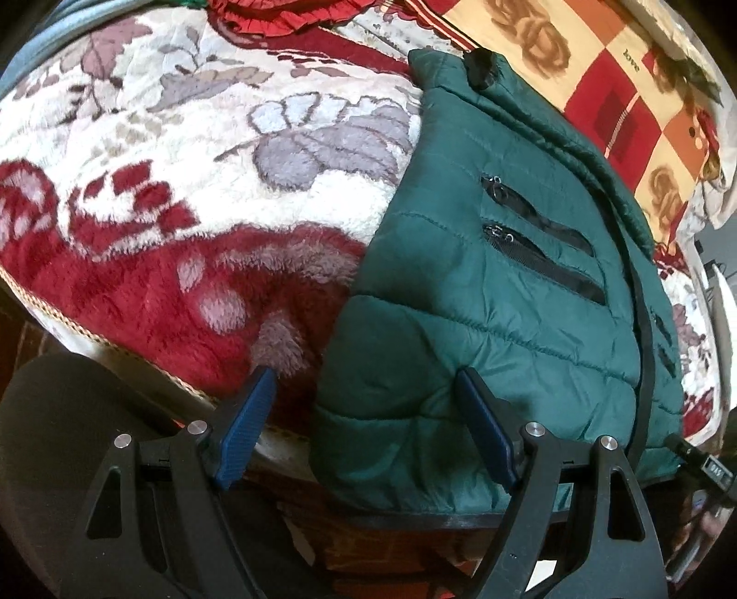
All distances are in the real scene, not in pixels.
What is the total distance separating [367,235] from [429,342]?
5.8 centimetres

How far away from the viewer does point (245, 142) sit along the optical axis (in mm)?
148

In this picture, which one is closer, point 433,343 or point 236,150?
point 433,343

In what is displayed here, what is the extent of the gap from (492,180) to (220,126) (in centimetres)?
18.3

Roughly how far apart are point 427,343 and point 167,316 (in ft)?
0.378

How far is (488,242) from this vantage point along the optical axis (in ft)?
0.418

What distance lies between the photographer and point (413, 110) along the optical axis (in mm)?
202

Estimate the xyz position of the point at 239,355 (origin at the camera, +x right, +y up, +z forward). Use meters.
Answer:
(-0.054, -0.023, 0.113)

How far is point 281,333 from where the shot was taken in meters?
0.116

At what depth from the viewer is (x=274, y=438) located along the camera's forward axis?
108 mm

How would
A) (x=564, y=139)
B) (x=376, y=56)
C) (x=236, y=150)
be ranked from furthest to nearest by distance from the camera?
(x=376, y=56), (x=564, y=139), (x=236, y=150)

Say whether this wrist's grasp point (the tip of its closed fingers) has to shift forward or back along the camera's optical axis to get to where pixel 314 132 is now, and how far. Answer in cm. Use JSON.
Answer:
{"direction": "forward", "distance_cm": 2.9}

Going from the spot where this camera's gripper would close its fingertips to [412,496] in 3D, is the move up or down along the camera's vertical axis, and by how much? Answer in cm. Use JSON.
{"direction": "down", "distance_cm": 3.9}

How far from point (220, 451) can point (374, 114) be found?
0.219m

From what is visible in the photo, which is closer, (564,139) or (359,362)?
(359,362)

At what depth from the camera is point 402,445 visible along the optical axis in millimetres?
94

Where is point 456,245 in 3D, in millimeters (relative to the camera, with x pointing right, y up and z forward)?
(40, 25, 119)

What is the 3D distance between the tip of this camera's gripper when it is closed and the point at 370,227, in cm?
7.1

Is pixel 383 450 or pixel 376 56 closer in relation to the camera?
pixel 383 450

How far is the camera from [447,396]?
0.101m

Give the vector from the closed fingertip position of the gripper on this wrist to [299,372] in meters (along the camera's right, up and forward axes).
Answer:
(-0.027, 0.006, -0.017)

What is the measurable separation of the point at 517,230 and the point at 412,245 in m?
0.073

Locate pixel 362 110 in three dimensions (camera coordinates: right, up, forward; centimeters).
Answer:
(-0.2, 14.5, 18.1)

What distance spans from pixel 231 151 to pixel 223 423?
0.496 ft

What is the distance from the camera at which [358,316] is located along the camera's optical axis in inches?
4.11

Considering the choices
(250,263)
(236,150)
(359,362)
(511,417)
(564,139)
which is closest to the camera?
(511,417)

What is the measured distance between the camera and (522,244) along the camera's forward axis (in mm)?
136
